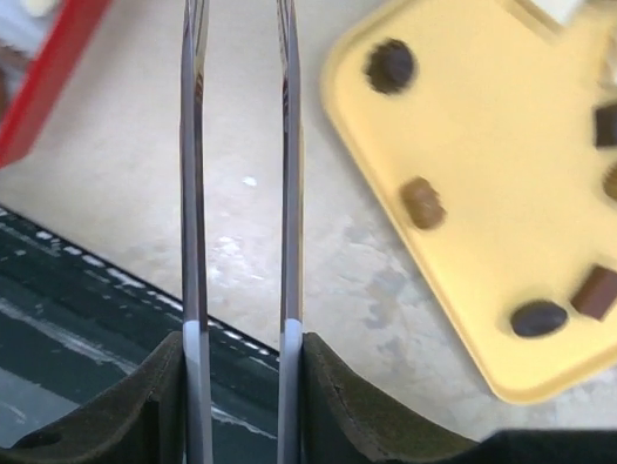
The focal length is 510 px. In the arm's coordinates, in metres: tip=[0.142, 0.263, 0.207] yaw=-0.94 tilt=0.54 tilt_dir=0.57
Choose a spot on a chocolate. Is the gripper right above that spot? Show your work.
Chocolate: pixel (604, 284)
Going straight down, the gripper lands at: (236, 207)
Gap right in the picture ≈ 0.252 m
Gap up in the picture ≈ -0.053 m
Picture right, in the arm's axes = (cos(yaw), sin(yaw)) = (cos(-0.94), sin(-0.94)) = (0.590, -0.808)
Picture up, in the arm's axes = (-sin(yaw), cos(yaw)) = (0.808, 0.590)
Move = gap right * picture right + gap up * picture up = 0.252 * (0.590, -0.808) + (-0.053) * (0.808, 0.590) = (0.106, -0.235) m
Target = tip + move = (0.142, 0.263) + (0.106, -0.235) = (0.248, 0.028) m
Distance to move = sqrt(0.106^2 + (-0.235)^2) = 0.258 m
Lined up (within 0.02 m)? 0.258 >= 0.02, so no
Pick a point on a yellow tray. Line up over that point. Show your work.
Yellow tray: pixel (483, 129)
Going straight down, the gripper lands at: (236, 207)
Gap right in the picture ≈ 0.156 m
Gap up in the picture ≈ 0.049 m
Picture right, in the arm's axes = (cos(yaw), sin(yaw)) = (cos(-0.94), sin(-0.94)) = (0.590, -0.808)
Picture up, in the arm's axes = (-sin(yaw), cos(yaw)) = (0.808, 0.590)
Move = gap right * picture right + gap up * picture up = 0.156 * (0.590, -0.808) + 0.049 * (0.808, 0.590) = (0.132, -0.097) m
Target = tip + move = (0.142, 0.263) + (0.132, -0.097) = (0.274, 0.166) m
Distance to move = sqrt(0.132^2 + (-0.097)^2) = 0.164 m
Lined up before moving (within 0.02 m)? 0.164 >= 0.02, so no
